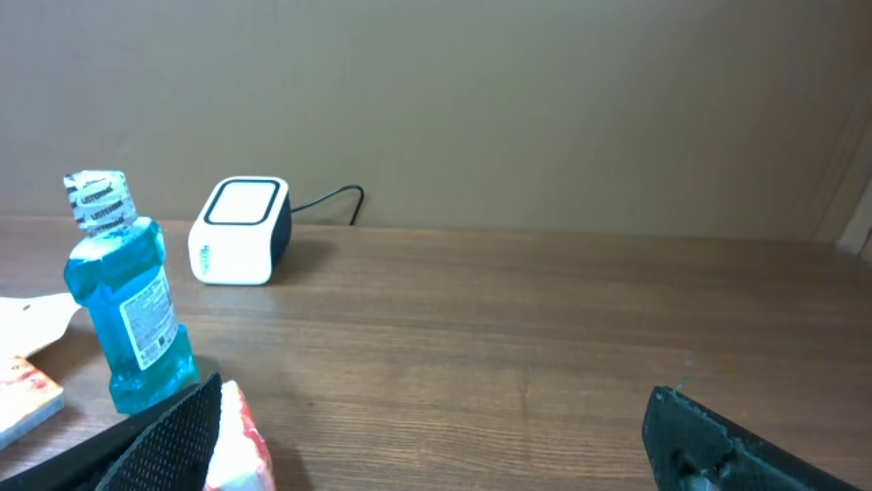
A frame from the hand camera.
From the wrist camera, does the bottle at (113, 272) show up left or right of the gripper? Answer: left
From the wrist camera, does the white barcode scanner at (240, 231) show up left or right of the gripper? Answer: left
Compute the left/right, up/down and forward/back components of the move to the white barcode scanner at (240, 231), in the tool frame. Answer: left by 21 centimeters, down by 11 centimeters, forward by 36 centimeters
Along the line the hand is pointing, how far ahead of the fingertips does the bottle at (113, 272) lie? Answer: 17 centimeters
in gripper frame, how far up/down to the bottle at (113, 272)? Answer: down by 6 centimeters
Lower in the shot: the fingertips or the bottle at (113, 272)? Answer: the fingertips
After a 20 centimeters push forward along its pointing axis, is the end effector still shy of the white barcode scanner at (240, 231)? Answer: yes
